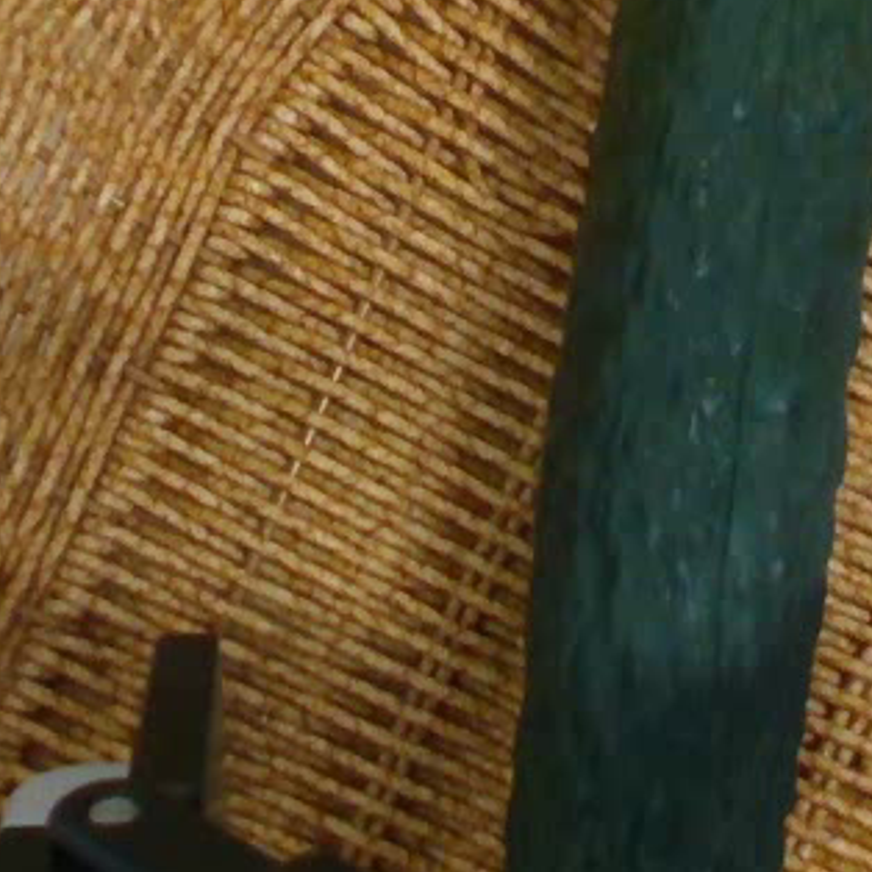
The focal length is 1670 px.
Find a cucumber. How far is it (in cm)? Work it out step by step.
Position in the image: (695, 426)
Edges: (563, 360), (842, 404)
Span in the image = √((842 - 563)² + (404 - 360)²) = 282 px
Physical span ≈ 3.6 cm
Distance = focal length × physical span / span in the image = 1670 × 3.6 / 282 = 21.3 cm
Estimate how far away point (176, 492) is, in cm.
25.8
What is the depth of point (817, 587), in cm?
21.6
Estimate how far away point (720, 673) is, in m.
0.21
